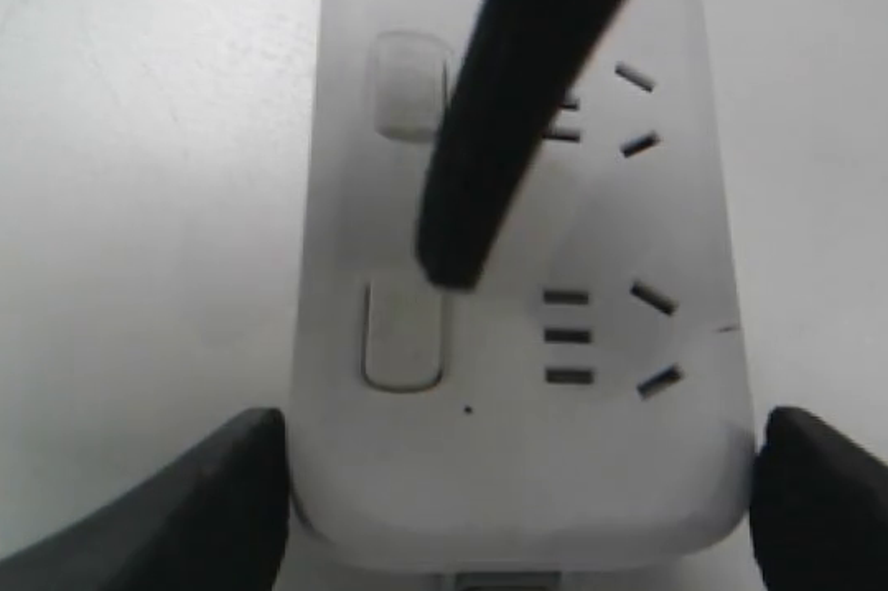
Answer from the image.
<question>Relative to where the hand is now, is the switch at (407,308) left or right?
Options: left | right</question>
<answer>left</answer>
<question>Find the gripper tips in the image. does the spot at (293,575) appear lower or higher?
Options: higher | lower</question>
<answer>lower</answer>
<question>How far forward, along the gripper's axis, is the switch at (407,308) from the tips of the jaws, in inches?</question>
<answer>0.2 in</answer>
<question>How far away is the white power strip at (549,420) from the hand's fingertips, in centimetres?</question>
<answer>1.5 cm</answer>
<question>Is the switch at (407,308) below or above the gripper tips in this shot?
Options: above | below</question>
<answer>above</answer>
